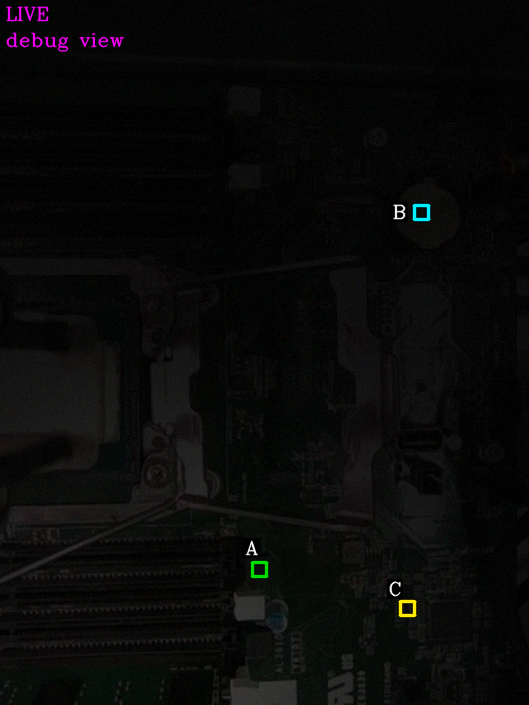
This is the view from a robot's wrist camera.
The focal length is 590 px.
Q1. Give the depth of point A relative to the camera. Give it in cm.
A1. 15.5 cm

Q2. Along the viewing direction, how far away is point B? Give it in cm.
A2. 17.1 cm

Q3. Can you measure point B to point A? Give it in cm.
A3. 11.1 cm

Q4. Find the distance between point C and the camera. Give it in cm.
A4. 17.6 cm

